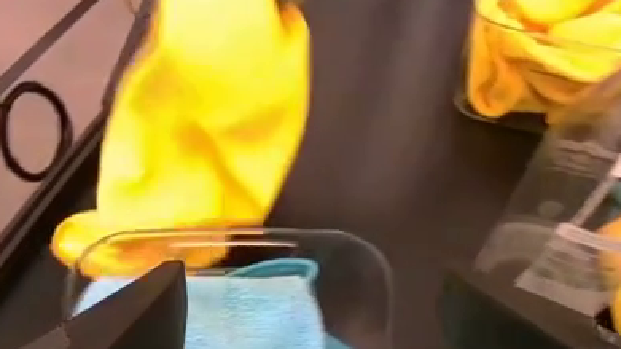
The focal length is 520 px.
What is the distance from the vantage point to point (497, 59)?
46.9cm

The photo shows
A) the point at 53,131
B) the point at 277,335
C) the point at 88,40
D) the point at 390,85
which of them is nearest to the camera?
the point at 277,335

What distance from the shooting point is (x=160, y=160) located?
1.096ft

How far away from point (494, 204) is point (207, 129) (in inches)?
9.80

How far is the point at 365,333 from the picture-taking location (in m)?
0.358

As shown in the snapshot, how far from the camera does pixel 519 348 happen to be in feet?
0.259

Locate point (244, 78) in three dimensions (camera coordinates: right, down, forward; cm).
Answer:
(-4.0, -5.7, 31.0)

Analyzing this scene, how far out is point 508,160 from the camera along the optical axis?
0.477 m

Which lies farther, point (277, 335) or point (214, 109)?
point (214, 109)

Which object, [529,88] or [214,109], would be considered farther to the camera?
[529,88]

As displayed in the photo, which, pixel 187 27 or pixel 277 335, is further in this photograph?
pixel 187 27

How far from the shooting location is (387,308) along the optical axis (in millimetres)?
370

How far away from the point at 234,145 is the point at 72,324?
0.898 feet

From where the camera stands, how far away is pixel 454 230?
16.60 inches

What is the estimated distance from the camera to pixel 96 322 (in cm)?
7.2

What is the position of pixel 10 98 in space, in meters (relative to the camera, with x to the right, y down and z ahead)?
(-0.800, -0.205, 1.319)

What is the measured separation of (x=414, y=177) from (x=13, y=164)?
131.3 centimetres

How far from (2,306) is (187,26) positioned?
0.242 metres

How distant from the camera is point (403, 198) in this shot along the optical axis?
441 mm

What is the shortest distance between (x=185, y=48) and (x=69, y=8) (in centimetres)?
217.2

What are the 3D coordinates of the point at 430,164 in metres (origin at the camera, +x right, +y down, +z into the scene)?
(0.105, -0.008, 0.468)

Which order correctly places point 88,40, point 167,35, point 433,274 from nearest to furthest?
point 167,35 → point 433,274 → point 88,40

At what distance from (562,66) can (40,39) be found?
6.769ft
